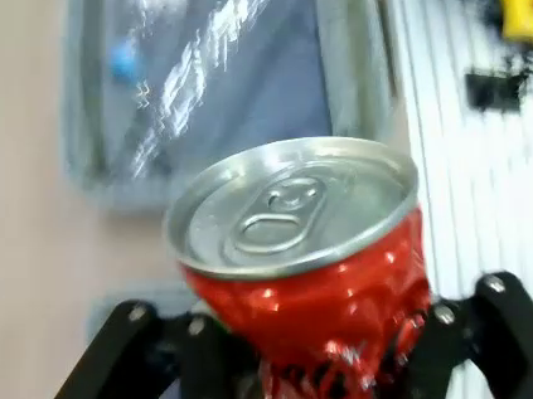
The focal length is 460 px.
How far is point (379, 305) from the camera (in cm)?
10.1
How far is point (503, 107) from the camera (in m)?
0.557
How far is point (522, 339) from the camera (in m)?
0.086
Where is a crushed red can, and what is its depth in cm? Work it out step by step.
Pixel: (294, 234)
Opposite edges: (194, 288), (424, 264)
Size in pixels = √((424 − 194)² + (288 − 264)²) = 231 px
Actual size ≈ 5.8 cm
Depth = focal length × actual size / size in pixels = 460 × 5.8 / 231 = 11.5 cm
